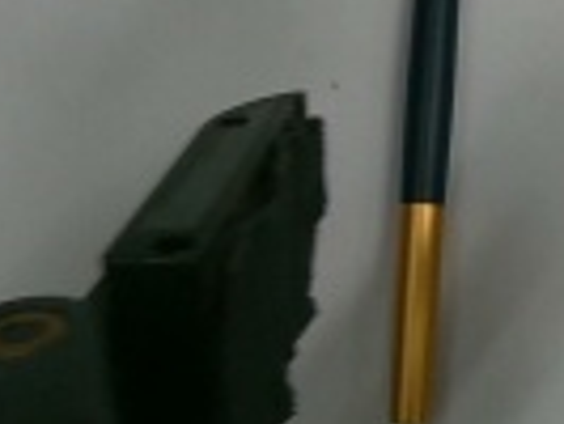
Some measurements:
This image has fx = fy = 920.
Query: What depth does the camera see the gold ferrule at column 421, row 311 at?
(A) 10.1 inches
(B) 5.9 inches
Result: (B)
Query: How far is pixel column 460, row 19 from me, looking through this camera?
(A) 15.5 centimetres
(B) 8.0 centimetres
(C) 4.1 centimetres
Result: (A)
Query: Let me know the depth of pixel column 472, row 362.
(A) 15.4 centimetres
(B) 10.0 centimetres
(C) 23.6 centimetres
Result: (A)
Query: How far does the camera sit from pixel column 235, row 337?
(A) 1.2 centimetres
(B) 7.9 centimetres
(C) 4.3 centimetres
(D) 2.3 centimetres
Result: (B)
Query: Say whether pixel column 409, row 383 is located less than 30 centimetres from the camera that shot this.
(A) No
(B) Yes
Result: (B)
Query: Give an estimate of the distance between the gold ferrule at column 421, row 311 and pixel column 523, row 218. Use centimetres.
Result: 2.4 centimetres.
